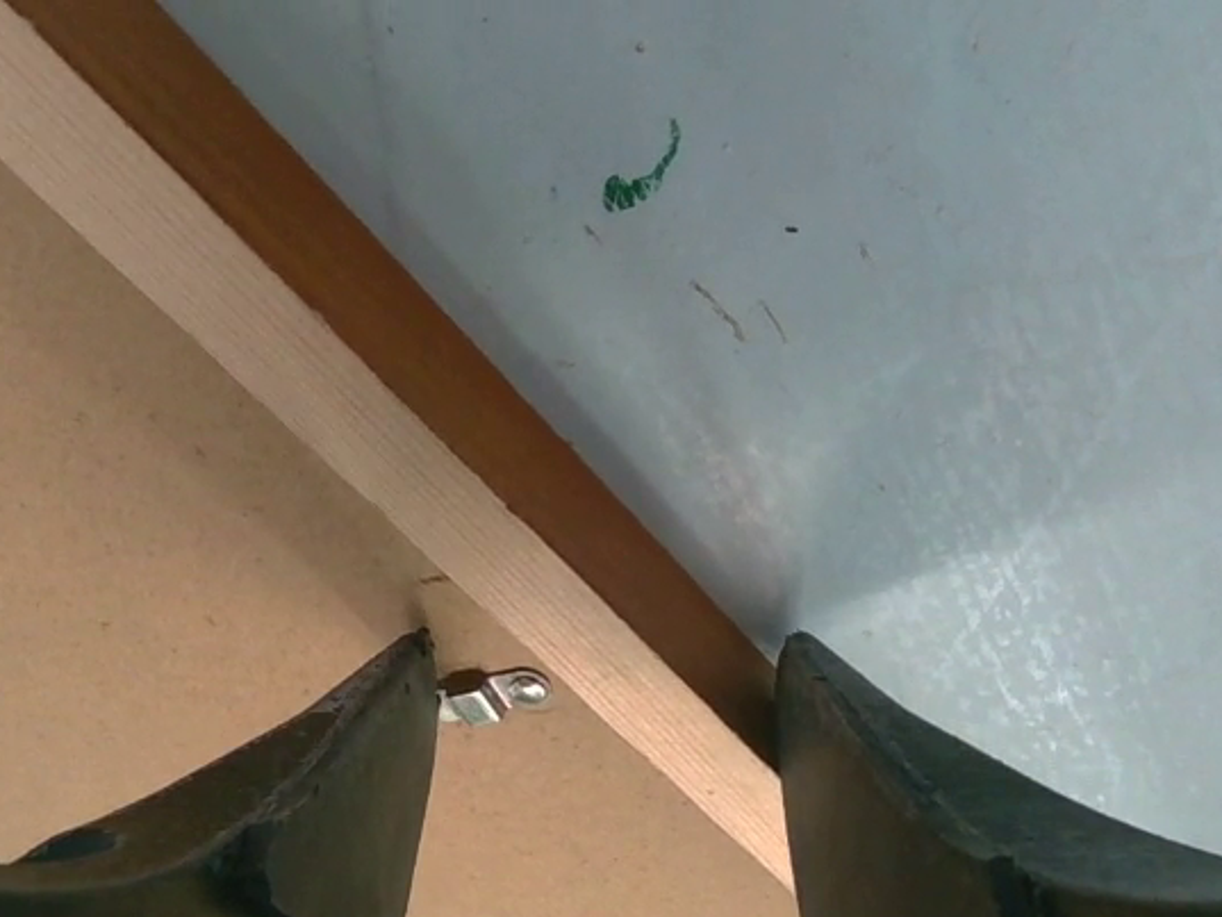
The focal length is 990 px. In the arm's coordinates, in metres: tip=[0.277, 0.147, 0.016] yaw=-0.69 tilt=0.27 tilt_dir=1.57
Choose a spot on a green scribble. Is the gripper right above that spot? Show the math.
Green scribble: at (622, 192)
Spot straight below the gripper: (603, 657)
Error right in the picture ≈ 0.001 m
Error up in the picture ≈ 0.068 m
Picture right, in the arm's axes = (cos(yaw), sin(yaw)) = (cos(-0.69), sin(-0.69)) = (0.771, -0.637)
Picture up, in the arm's axes = (-sin(yaw), cos(yaw)) = (0.637, 0.771)
Move = error right × picture right + error up × picture up = 0.001 × (0.771, -0.637) + 0.068 × (0.637, 0.771) = (0.044, 0.052) m
Target = tip + move = (0.277, 0.147) + (0.044, 0.052) = (0.321, 0.199) m
Length of the move = √(0.044² + 0.052²) = 0.068 m
Lined up (within 0.02 m)? 0.068 ≥ 0.02, so no
